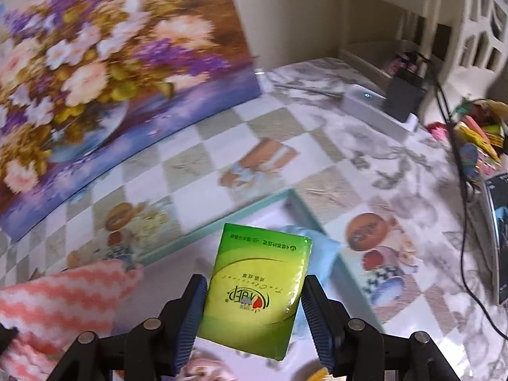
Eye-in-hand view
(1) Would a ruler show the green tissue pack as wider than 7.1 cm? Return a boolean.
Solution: False
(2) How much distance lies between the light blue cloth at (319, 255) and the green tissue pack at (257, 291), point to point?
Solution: About 9.8 cm
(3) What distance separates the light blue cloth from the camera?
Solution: About 18.9 cm
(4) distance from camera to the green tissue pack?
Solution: About 10.8 cm
